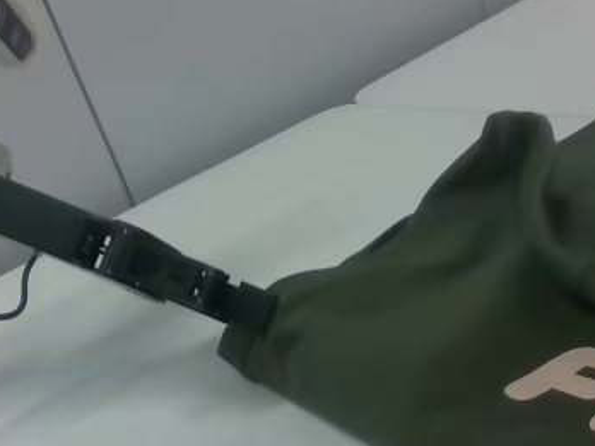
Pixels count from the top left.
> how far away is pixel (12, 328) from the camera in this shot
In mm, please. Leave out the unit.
677
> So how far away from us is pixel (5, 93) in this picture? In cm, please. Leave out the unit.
80.7
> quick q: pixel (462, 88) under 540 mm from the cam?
no
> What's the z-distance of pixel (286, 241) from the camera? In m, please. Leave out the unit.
0.648
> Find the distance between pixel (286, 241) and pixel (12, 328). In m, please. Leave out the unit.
0.194
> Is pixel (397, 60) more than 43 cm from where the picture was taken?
yes
